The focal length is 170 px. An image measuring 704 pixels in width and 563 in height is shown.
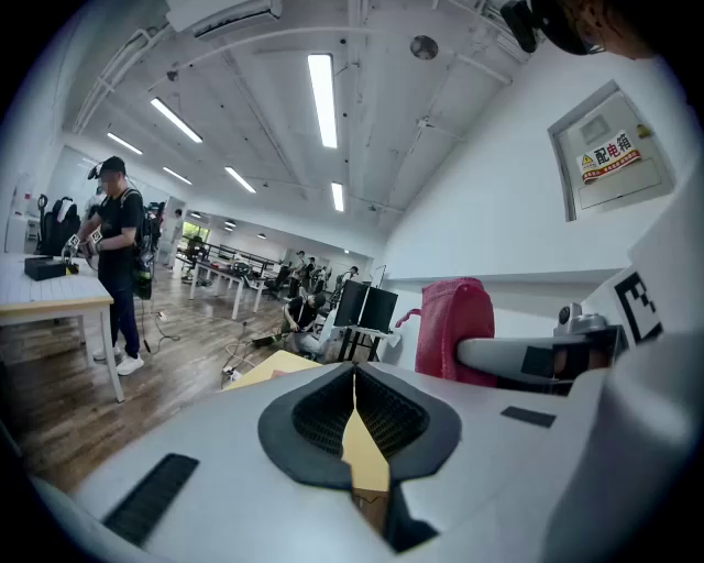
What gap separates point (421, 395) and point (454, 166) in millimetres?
2216

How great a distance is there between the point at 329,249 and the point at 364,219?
1433mm

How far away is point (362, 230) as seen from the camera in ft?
16.011

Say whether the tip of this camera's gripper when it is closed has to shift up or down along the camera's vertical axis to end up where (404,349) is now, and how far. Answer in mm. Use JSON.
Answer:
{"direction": "down", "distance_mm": 799}

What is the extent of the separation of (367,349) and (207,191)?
291.48 inches

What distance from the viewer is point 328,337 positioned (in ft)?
6.322

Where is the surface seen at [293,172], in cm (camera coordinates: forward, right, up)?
(348.5, -144.1, 257.4)

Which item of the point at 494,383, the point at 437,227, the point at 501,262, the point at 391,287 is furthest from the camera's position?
the point at 391,287

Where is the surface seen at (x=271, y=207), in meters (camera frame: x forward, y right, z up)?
(4.787, -2.625, 2.290)

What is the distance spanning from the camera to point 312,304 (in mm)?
2159

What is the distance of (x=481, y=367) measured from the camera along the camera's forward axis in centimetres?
10.0

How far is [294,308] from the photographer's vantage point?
216.5 centimetres

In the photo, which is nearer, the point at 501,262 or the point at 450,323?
the point at 450,323

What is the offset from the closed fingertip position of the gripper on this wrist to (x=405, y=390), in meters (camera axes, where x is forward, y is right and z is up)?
(-0.034, 0.020, -0.007)

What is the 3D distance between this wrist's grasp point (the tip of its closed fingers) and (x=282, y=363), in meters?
0.827

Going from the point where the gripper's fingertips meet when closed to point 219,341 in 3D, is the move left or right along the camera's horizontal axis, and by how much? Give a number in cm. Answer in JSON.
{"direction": "left", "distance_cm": 166.9}

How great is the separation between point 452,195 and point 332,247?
13.428 feet

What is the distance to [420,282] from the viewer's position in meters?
1.998

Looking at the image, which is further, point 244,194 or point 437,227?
point 244,194

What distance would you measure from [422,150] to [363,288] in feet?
6.666

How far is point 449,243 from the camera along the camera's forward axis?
4.347 ft

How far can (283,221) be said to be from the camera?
4824 millimetres

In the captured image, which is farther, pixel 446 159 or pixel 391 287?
pixel 391 287

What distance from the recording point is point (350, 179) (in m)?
3.123

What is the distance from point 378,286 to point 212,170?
6403 millimetres

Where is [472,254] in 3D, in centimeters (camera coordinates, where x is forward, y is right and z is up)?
(97.8, 81.1, 16.1)

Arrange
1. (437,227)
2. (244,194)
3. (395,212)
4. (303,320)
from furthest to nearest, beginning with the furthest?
(244,194), (395,212), (303,320), (437,227)
